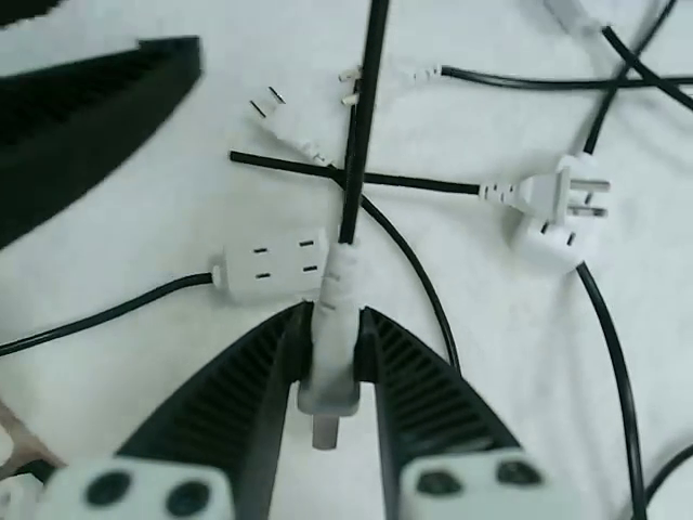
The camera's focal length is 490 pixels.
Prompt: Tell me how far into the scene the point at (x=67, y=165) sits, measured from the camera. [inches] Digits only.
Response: 3.3

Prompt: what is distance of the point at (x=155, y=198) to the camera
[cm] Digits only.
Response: 24.9

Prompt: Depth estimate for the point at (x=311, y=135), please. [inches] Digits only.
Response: 9.8

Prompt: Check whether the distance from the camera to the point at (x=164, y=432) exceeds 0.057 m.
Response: Yes.

